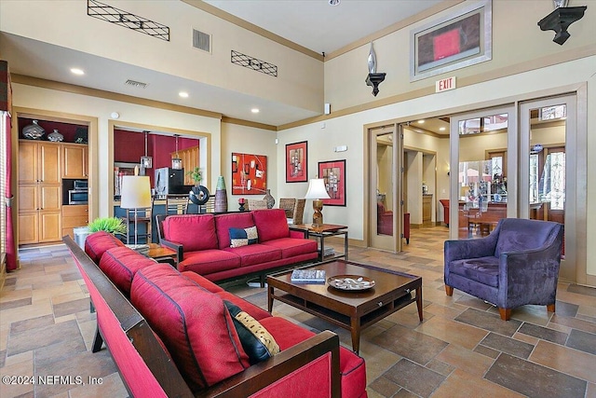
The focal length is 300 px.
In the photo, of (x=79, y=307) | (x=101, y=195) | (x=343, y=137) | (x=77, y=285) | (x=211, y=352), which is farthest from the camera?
(x=343, y=137)

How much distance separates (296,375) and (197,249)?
110 inches

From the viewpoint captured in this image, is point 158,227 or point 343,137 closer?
point 158,227

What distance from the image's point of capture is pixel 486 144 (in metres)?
4.62

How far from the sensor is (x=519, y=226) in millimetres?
3344

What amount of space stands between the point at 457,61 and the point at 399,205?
2.57m

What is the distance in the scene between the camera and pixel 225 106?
6.25 m

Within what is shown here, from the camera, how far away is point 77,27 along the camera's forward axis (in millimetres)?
3744

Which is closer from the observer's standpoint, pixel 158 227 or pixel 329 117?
pixel 158 227

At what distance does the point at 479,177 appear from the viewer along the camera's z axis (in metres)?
4.80

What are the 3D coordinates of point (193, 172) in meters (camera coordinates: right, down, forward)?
(-2.36, -0.59, 6.76)

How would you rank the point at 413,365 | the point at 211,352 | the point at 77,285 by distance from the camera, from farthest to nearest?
the point at 77,285, the point at 413,365, the point at 211,352

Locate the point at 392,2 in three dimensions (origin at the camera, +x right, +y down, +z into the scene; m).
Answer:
(1.54, -3.20, 4.88)

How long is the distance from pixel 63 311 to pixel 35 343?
644mm

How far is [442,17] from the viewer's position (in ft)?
16.1

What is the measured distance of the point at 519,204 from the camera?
4.28 meters

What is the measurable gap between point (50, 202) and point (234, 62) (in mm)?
4961

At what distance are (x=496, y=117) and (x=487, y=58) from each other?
90 centimetres

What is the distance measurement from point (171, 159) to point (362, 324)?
26.7 feet

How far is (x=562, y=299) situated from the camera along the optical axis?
3.28 meters

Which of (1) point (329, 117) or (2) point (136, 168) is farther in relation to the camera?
(1) point (329, 117)

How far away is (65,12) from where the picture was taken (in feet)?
12.0

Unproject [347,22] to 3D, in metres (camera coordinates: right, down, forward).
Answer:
(0.91, -3.21, 5.46)
